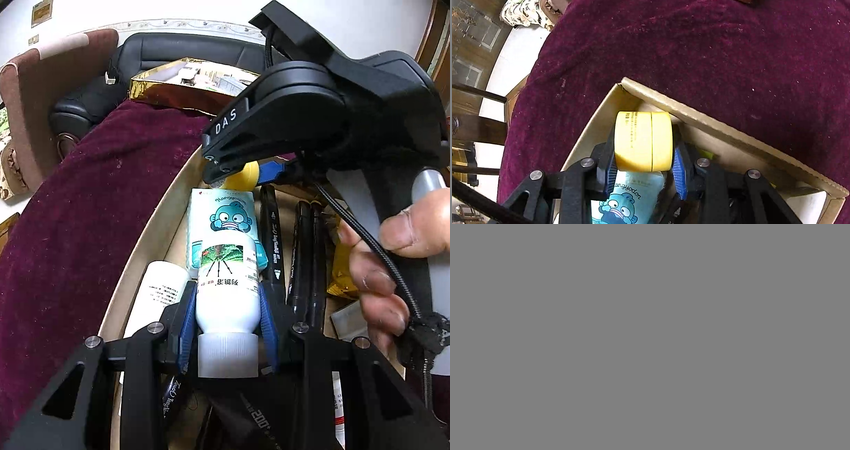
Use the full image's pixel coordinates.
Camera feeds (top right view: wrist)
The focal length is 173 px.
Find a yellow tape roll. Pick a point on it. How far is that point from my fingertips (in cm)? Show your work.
Where the fingertips would meet: pixel (645, 135), depth ≈ 12.9 cm
Yellow tape roll: pixel (642, 141), depth ≈ 9.0 cm
Ahead = object depth - fingertip depth = 9.0 - 12.9 = -3.9 cm
Right of the fingertips ≈ -0.2 cm
Down from the fingertips ≈ -0.8 cm
Distance = √(ahead² + right² + down²) = √((-3.9)² + (-0.2)² + (-0.8)²) = 4.0 cm
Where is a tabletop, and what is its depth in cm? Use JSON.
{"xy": [708, 37], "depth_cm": 14.0}
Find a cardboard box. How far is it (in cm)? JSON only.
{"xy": [722, 124], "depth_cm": 8.4}
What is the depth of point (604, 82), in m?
0.159
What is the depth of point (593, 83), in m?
0.163
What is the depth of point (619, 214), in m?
0.095
